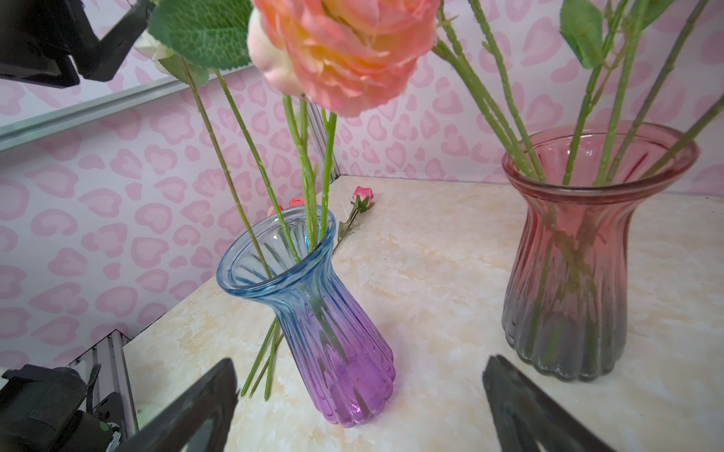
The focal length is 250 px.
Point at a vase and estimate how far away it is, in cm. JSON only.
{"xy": [338, 345], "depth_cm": 23.1}
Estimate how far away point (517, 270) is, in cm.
24.8
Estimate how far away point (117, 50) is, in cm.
17.4
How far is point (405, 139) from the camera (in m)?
0.696
